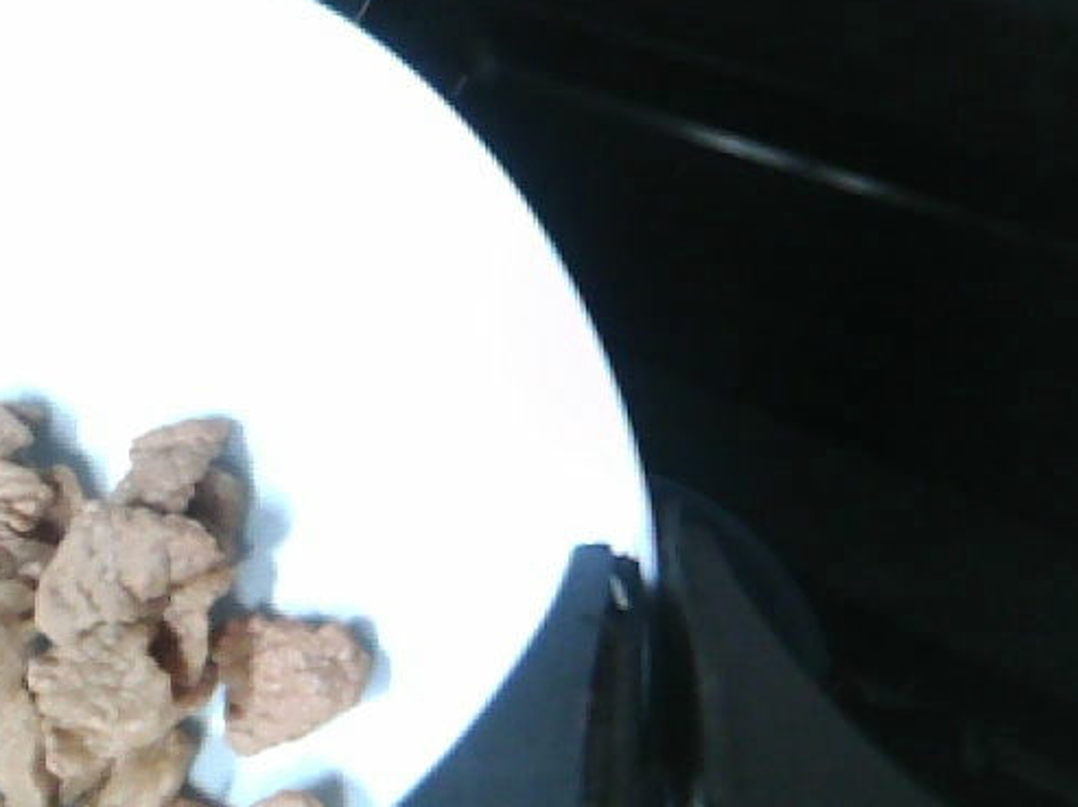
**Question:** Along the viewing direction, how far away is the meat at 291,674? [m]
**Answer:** 0.14 m

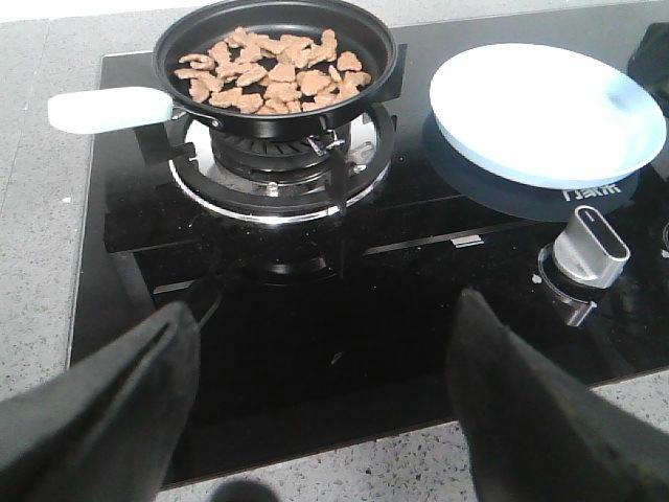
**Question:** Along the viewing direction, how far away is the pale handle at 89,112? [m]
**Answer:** 0.25 m

